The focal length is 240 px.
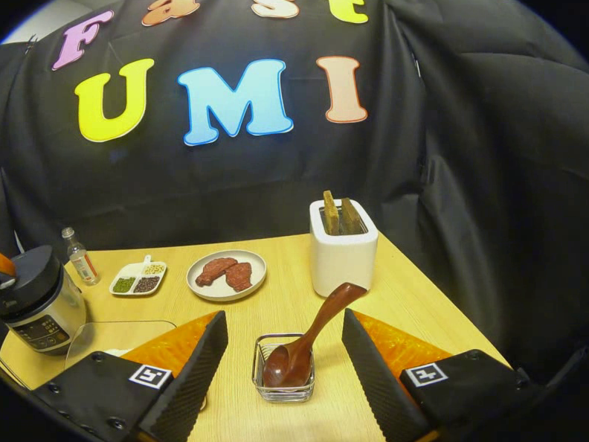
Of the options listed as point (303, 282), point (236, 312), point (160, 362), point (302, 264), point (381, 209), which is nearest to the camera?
point (160, 362)

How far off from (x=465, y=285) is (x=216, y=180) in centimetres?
98.0

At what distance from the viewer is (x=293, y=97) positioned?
0.69m

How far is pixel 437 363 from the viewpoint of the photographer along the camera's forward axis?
67mm

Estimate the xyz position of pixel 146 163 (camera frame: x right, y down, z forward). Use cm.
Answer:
(-47.9, -21.1, 64.4)

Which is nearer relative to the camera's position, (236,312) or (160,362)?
(160,362)

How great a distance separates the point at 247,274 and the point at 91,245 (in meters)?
0.70

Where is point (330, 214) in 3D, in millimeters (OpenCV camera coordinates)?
(64, -13, 420)

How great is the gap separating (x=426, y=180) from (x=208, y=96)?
0.85 meters

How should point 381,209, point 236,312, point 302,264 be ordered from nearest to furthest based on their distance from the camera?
point 236,312 < point 302,264 < point 381,209

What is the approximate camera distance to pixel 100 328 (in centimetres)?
34.4

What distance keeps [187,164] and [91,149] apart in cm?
38.2

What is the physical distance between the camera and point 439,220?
30.16 inches

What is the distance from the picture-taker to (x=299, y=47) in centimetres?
62.4

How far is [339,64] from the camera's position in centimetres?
67.6

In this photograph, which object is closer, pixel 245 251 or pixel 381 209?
pixel 245 251

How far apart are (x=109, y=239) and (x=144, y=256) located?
0.704 feet

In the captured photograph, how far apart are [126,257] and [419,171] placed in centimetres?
113.5

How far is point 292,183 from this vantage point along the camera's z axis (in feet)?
2.60

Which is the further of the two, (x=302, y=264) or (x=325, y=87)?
(x=325, y=87)

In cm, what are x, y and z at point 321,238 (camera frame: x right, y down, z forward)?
(4.8, 3.5, 41.4)

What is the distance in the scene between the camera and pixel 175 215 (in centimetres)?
73.4

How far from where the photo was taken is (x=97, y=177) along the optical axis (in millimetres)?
601
